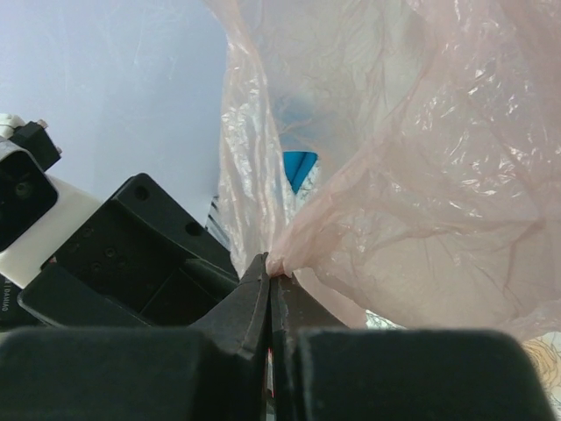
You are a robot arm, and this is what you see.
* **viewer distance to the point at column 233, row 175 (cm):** 17.1
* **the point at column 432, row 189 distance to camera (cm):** 27.0
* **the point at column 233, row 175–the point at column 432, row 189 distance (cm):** 16.3
